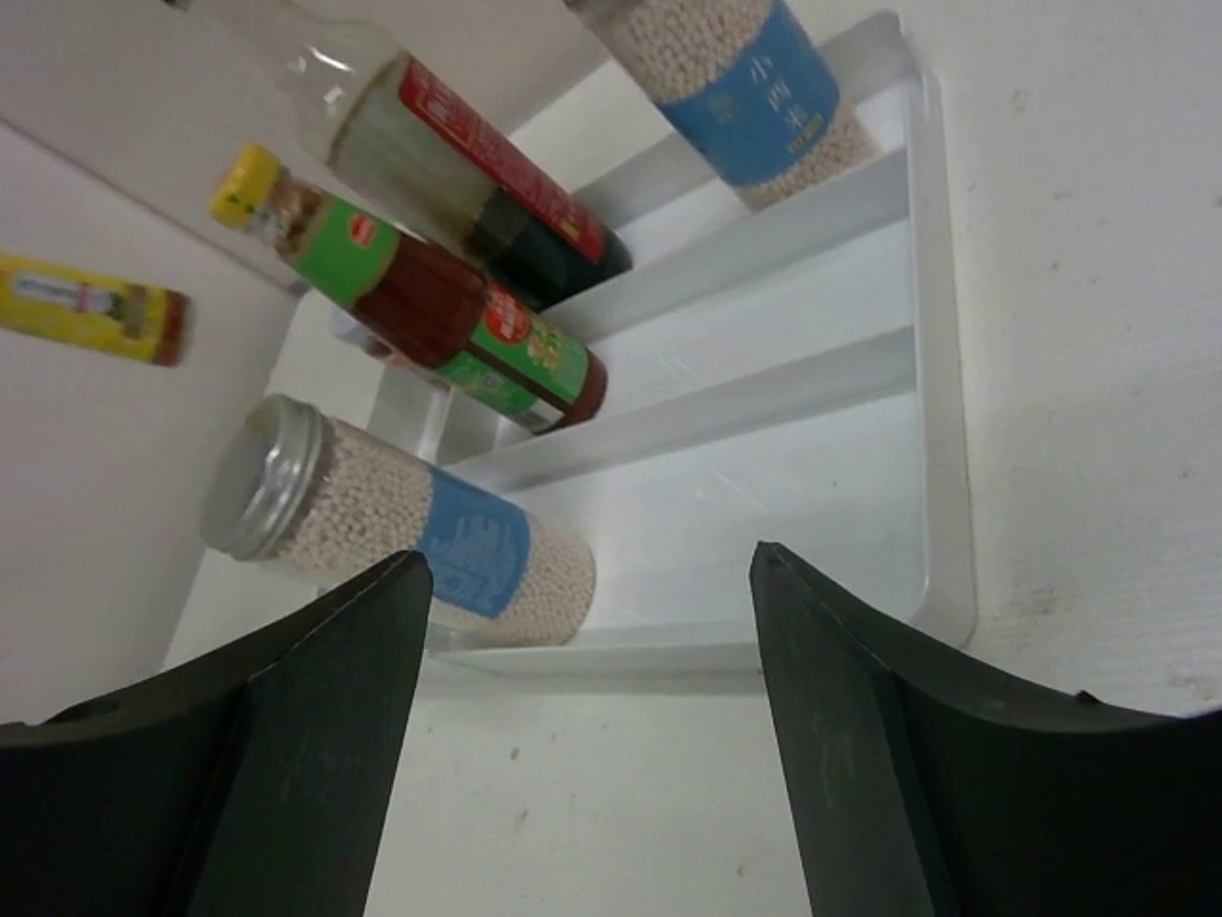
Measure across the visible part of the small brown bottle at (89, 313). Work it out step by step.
Actual span ~ 4.0 cm
Endpoints: (82, 349), (98, 276)
Span in the image = sqrt((98 - 82)**2 + (349 - 276)**2) = 75 px
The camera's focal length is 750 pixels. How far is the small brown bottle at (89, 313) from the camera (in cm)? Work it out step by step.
Distance = focal length * actual span / span in the image = 750 * 4.0 / 75 = 40.0 cm
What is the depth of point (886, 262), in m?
0.30
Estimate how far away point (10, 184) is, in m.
0.74
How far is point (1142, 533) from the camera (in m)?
0.20
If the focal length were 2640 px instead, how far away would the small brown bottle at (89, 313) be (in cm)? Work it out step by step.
Distance = focal length * actual span / span in the image = 2640 * 4.0 / 75 = 140.8 cm
